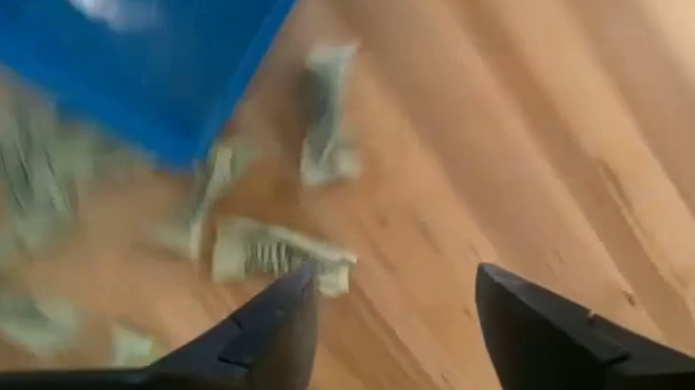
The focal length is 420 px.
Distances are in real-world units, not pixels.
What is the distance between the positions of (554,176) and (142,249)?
0.182 meters

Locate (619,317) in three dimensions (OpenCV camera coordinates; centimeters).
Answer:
(13.1, 5.9, 19.3)

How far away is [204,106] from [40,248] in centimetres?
8.8

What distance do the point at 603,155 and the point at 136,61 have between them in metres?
0.205

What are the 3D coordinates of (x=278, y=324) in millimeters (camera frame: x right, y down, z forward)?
(-12, 22, 72)

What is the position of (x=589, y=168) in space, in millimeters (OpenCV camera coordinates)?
(111, -12, 187)

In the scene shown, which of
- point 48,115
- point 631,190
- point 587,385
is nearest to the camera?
point 587,385

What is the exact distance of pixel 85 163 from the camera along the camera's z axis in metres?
0.171

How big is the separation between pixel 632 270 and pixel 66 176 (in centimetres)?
25.4

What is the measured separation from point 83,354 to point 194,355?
0.151 metres

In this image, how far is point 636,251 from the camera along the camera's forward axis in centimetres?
19.2

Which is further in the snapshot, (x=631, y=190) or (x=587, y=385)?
(x=631, y=190)

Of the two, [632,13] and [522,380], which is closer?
[522,380]

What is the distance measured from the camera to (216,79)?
172mm

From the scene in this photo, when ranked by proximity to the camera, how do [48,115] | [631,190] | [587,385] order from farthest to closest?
[631,190]
[48,115]
[587,385]

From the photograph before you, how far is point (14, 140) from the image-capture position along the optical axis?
16.9cm

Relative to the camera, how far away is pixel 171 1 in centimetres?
16.9

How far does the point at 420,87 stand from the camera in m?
0.180

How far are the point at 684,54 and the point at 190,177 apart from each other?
0.228m

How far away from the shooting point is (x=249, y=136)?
0.176 metres

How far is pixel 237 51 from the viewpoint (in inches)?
6.77

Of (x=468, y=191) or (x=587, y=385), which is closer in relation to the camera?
(x=587, y=385)

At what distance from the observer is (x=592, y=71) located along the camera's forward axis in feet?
0.607
